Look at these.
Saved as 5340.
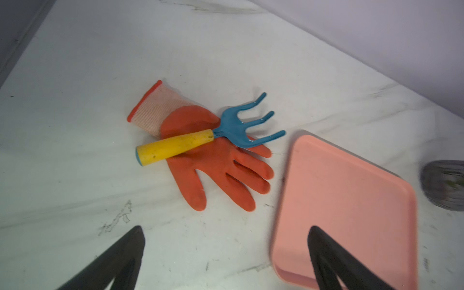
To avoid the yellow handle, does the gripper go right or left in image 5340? right
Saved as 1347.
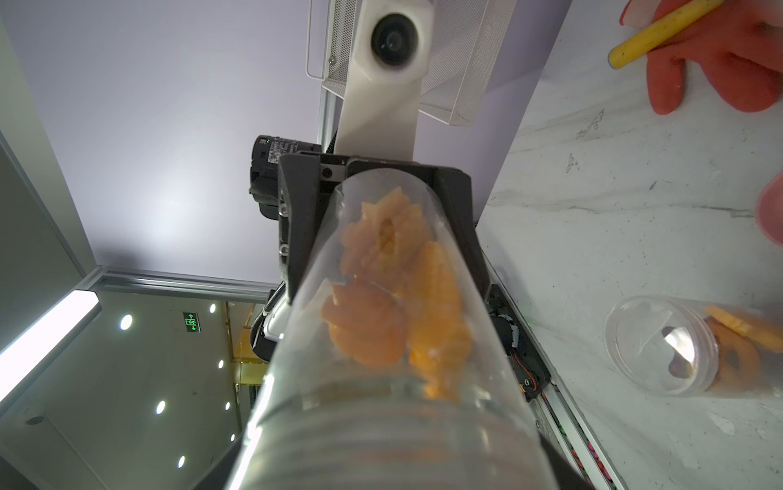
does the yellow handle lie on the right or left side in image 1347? right
